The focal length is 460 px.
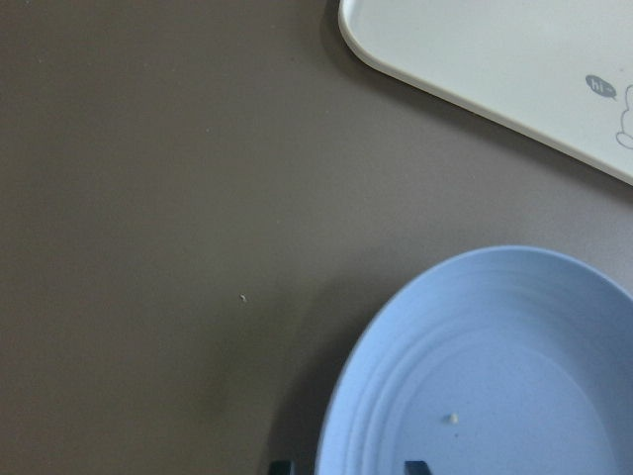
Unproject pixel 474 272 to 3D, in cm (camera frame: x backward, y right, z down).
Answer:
(-23.4, 8.0, 1.6)

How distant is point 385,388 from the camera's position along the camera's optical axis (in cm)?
21.5

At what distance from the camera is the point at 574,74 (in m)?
0.337

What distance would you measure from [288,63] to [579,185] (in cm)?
20.6

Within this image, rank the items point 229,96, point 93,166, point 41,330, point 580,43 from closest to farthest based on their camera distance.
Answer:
point 41,330 → point 93,166 → point 229,96 → point 580,43

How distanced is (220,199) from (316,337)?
83 mm

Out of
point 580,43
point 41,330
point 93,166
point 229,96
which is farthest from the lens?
point 580,43

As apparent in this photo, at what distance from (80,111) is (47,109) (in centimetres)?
1.4

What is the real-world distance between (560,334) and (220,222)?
196 millimetres

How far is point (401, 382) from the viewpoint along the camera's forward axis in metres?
0.220

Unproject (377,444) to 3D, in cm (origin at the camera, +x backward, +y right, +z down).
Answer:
(-21.0, 2.8, 9.3)

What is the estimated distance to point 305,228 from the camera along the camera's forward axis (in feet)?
0.783

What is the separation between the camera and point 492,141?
0.969 ft

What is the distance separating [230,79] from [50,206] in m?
0.113

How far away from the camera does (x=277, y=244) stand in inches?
9.12

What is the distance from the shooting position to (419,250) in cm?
25.5

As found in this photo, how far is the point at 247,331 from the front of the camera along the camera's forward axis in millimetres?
215

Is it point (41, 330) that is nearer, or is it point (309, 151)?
point (41, 330)

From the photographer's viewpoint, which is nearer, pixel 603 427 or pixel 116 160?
pixel 116 160

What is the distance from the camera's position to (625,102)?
34.5 cm

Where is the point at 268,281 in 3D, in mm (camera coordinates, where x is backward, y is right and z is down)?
(-225, -24, 20)

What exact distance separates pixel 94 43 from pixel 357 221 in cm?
16.4

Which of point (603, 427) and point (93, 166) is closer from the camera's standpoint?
point (93, 166)
